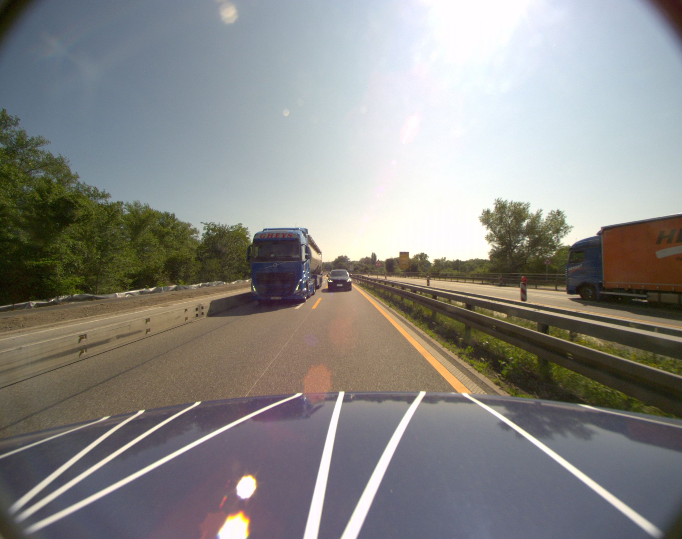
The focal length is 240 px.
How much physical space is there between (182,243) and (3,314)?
264 ft

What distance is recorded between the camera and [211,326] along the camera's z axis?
769cm

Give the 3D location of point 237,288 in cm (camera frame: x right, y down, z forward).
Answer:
(-1026, 161, 2342)

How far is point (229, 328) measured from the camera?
289 inches

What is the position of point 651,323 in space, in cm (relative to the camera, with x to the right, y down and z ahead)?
(1122, 185, 870)

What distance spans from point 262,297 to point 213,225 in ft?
109

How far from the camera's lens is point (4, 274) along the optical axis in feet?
37.3

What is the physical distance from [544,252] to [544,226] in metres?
3.95

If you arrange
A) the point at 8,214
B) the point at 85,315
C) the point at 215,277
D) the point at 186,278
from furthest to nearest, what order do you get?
the point at 215,277
the point at 186,278
the point at 8,214
the point at 85,315

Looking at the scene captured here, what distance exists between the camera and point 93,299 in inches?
570

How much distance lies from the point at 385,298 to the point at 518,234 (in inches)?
1126

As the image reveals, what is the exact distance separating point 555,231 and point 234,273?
46.3 meters

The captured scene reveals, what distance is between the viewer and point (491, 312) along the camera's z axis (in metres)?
8.62

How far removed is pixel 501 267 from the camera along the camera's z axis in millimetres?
34570

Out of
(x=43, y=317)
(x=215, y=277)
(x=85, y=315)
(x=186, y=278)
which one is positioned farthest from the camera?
(x=215, y=277)

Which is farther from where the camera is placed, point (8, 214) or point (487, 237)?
point (487, 237)

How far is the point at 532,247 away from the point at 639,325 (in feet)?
82.2

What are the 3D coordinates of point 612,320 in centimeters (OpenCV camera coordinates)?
(1058, 187, 936)

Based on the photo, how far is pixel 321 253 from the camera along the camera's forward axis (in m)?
26.3

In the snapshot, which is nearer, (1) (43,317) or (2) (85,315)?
(1) (43,317)

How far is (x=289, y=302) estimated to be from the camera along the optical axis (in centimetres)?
1344

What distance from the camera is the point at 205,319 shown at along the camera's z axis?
859 cm

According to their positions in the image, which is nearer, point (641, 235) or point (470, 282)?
point (641, 235)
